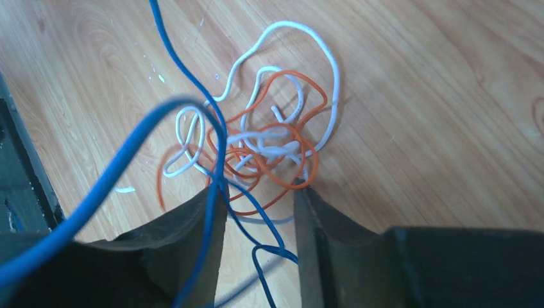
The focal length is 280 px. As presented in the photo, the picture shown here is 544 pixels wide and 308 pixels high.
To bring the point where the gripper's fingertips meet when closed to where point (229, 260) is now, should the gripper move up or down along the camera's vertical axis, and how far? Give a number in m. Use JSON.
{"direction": "down", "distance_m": 0.057}

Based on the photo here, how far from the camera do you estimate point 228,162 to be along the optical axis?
17.9 centimetres

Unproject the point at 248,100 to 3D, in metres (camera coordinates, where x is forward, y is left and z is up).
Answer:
(0.171, 0.013, 0.032)

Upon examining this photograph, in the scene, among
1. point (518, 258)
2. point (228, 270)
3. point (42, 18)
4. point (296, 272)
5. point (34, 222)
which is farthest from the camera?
point (34, 222)

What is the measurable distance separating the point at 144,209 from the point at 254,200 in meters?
0.114

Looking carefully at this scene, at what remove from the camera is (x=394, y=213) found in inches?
5.29

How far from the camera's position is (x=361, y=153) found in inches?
5.51

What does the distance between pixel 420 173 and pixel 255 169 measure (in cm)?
9.1

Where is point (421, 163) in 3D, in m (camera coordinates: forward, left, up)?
(0.127, -0.071, -0.005)

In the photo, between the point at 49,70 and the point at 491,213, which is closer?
the point at 491,213

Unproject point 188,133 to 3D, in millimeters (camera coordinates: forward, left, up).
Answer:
(197, 58, 13)

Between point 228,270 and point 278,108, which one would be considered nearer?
point 278,108

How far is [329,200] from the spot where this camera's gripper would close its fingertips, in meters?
0.040

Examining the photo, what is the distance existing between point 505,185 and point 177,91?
0.643ft

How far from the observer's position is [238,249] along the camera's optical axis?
18.4 cm

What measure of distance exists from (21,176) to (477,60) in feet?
1.520

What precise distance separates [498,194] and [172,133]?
19.6cm

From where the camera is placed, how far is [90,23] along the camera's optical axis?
0.817 ft

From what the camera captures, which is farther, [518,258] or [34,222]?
[34,222]

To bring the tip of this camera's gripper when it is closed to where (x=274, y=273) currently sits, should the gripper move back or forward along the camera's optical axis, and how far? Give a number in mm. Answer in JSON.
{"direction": "forward", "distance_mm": 22}

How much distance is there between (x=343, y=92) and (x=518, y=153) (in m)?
0.077

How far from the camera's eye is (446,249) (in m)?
0.032

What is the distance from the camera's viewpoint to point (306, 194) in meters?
0.114

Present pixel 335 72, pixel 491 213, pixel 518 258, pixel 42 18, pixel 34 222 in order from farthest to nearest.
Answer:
1. pixel 34 222
2. pixel 42 18
3. pixel 335 72
4. pixel 491 213
5. pixel 518 258

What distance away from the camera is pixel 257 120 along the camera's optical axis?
0.169m

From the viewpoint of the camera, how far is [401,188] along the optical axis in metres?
0.132

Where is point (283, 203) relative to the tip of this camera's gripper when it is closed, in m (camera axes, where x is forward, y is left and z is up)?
(0.016, -0.015, -0.012)
